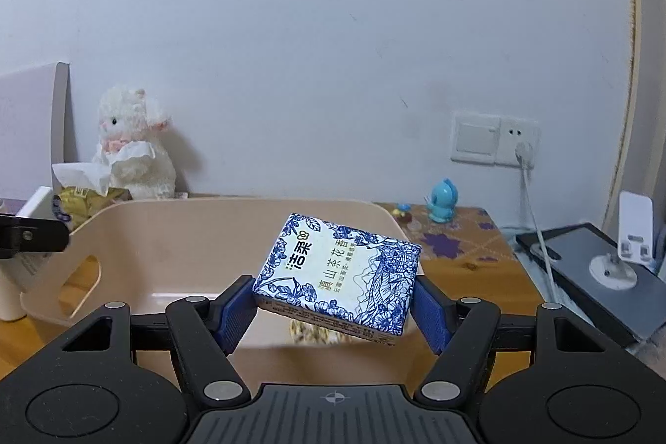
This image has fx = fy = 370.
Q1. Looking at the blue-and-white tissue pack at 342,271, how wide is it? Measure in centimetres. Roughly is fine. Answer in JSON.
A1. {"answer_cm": 6}

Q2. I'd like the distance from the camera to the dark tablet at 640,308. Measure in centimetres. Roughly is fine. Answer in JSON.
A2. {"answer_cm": 41}

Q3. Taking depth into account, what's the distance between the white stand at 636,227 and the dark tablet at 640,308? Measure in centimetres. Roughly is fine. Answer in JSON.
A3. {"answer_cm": 13}

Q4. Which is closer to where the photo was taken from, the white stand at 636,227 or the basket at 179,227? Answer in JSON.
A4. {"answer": "basket"}

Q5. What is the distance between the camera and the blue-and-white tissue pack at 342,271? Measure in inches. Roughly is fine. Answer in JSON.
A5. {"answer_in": 5}

